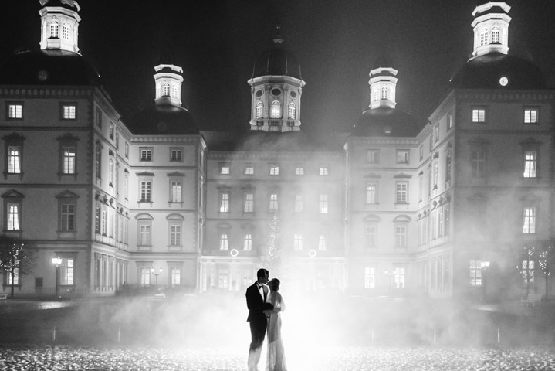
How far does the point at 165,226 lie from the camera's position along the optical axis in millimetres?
76846

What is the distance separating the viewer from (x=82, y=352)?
58.3ft

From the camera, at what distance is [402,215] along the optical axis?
77579mm

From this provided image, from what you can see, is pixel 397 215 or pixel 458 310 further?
pixel 397 215

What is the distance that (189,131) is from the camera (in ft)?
256

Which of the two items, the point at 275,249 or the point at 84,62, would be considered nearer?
the point at 84,62

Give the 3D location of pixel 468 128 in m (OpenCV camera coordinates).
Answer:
(13.50, -4.01, 58.03)

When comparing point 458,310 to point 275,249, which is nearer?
point 458,310

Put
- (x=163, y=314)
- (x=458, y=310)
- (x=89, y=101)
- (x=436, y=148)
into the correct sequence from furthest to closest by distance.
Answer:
(x=436, y=148) → (x=89, y=101) → (x=458, y=310) → (x=163, y=314)

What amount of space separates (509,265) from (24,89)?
114ft

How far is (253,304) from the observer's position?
46.3 ft

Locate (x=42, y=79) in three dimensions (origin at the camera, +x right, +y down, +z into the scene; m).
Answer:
(-16.09, -7.22, 55.43)

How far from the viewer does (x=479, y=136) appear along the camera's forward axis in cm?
5804

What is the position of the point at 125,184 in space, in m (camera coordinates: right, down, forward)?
(-13.63, -0.10, 72.99)

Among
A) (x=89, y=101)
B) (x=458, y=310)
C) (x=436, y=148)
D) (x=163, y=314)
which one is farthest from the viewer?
(x=436, y=148)

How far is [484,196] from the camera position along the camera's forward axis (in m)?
58.0

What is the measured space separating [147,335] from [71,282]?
34.4m

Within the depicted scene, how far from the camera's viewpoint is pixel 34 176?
55.9 meters

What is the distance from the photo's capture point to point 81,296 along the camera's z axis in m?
54.5

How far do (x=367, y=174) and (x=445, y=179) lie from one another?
16806 millimetres

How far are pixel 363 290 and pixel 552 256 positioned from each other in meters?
28.7

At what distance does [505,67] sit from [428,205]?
16.1 meters

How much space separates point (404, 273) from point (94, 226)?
32607 millimetres
